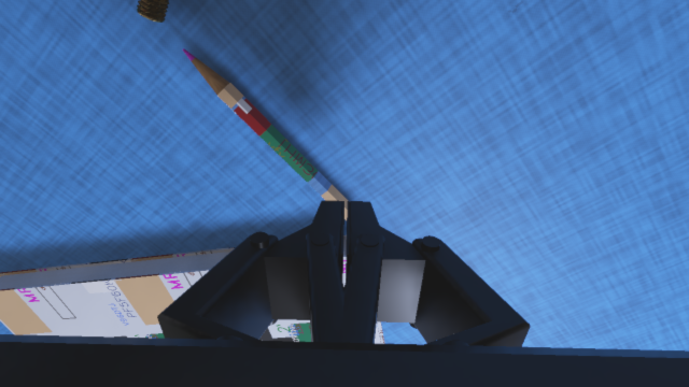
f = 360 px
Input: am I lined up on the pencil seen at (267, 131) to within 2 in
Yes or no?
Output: Yes.
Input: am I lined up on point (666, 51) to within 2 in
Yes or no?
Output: No.
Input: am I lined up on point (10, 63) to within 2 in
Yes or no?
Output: No.
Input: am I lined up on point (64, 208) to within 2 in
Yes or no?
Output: No.
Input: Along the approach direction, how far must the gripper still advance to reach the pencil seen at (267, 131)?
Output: 29 mm or so.
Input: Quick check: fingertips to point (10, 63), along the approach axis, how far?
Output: Still 40 mm.
